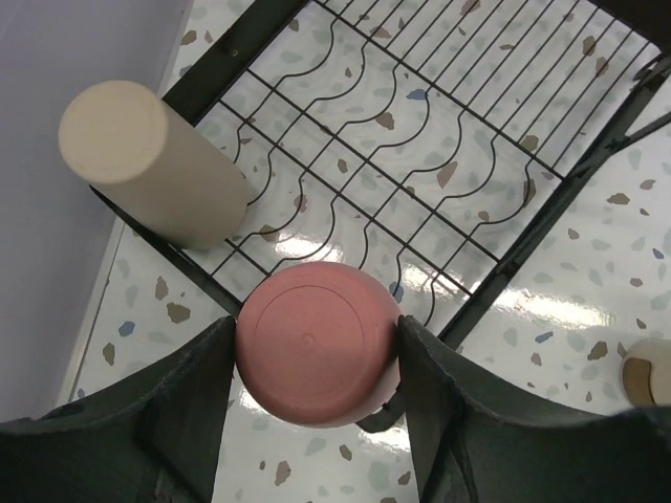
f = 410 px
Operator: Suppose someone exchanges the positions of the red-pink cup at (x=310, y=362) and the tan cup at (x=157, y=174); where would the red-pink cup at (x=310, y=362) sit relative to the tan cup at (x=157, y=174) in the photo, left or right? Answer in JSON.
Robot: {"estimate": "left"}
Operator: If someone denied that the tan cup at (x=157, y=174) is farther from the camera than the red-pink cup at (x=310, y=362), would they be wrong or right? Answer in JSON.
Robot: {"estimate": "wrong"}
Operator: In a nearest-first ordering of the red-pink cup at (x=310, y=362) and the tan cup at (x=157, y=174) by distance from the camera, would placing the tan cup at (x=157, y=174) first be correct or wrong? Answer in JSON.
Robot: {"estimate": "wrong"}
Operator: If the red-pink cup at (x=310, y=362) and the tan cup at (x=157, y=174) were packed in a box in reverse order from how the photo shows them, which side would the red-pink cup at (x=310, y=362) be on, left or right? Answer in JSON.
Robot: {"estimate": "left"}
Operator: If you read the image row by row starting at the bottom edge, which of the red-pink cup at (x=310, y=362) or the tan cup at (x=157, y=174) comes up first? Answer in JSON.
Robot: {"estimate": "the red-pink cup"}
